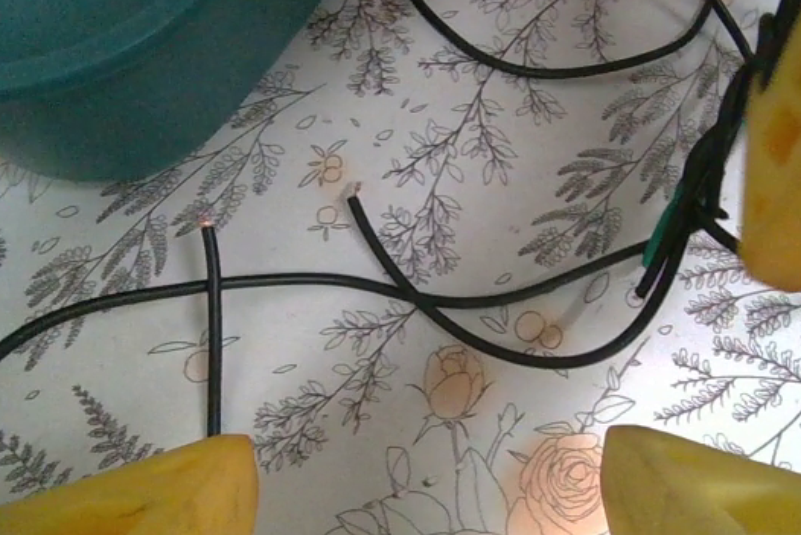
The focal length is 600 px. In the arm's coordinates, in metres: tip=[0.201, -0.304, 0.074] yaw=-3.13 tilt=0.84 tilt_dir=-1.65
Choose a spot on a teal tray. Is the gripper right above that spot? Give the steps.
Teal tray: pixel (52, 66)
Where the gripper would land: (407, 468)
Error right in the picture ≈ -0.066 m
Error up in the picture ≈ 0.064 m
Picture right, in the arm's axes = (cos(yaw), sin(yaw)) = (cos(-3.13), sin(-3.13)) = (-1.000, -0.012)
Picture up, in the arm's axes = (-sin(yaw), cos(yaw)) = (0.012, -1.000)
Move = error right × picture right + error up × picture up = -0.066 × (-1.000, -0.012) + 0.064 × (0.012, -1.000) = (0.067, -0.063) m
Goal = tip + move = (0.201, -0.304) + (0.067, -0.063) = (0.268, -0.367) m
Length of the move = √(0.067² + (-0.063)²) = 0.092 m
Lined up (within 0.02 m)? 0.092 ≥ 0.02, so no
